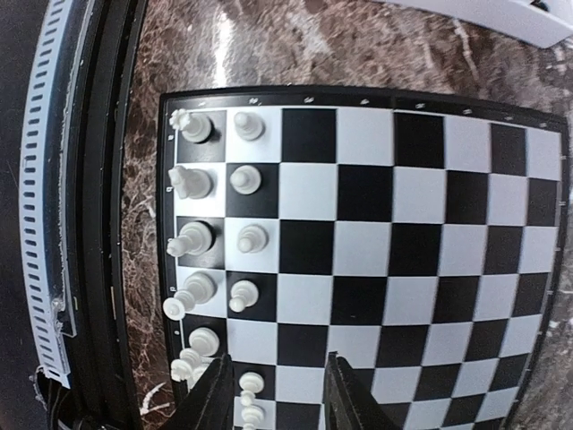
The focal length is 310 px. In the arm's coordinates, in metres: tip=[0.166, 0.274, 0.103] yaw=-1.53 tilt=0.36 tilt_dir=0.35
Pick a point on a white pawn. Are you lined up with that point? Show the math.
White pawn: pixel (243, 291)
Spot straight below the gripper: (296, 290)
Gap right in the picture ≈ -0.029 m
Gap up in the picture ≈ 0.001 m
Picture right, in the arm's axes = (cos(yaw), sin(yaw)) = (cos(-1.53), sin(-1.53)) = (0.041, -0.999)
Picture up, in the arm's axes = (-sin(yaw), cos(yaw)) = (0.999, 0.041)
Move = gap right × picture right + gap up × picture up = -0.029 × (0.041, -0.999) + 0.001 × (0.999, 0.041) = (0.000, 0.029) m
Target = tip + move = (0.166, 0.274) + (0.000, 0.029) = (0.166, 0.303) m
Length of the move = √(0.000² + 0.029²) = 0.029 m
Lined up (within 0.02 m)? 0.029 ≥ 0.02, so no
